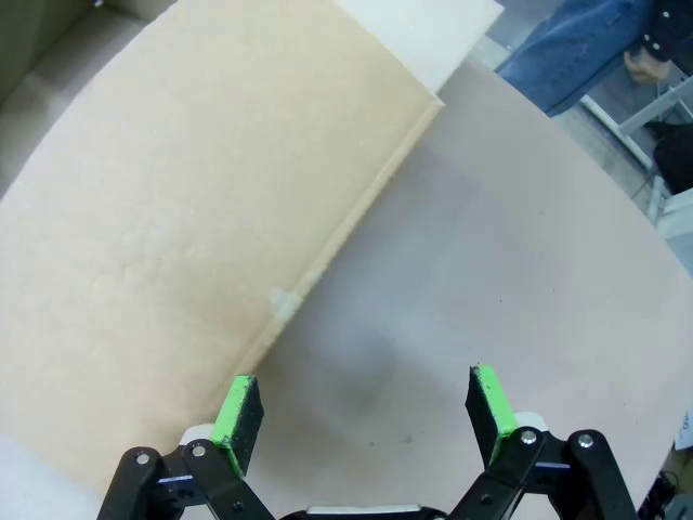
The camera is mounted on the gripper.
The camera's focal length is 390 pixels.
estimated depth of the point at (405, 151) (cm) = 17.0
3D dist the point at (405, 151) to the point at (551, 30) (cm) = 72.2
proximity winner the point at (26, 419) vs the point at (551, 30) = point at (26, 419)
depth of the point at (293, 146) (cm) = 14.9
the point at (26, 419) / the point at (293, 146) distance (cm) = 15.5
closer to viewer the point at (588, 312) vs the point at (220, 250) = point at (220, 250)
